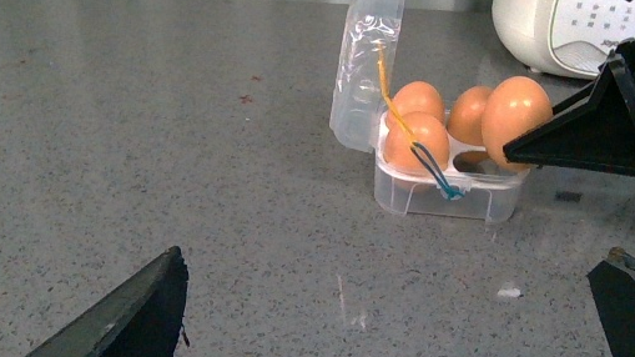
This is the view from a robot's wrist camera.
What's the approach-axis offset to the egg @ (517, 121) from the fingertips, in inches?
7
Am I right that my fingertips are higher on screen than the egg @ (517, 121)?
no
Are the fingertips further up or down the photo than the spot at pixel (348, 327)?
up
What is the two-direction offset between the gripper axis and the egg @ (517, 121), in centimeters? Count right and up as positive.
[9, -6]
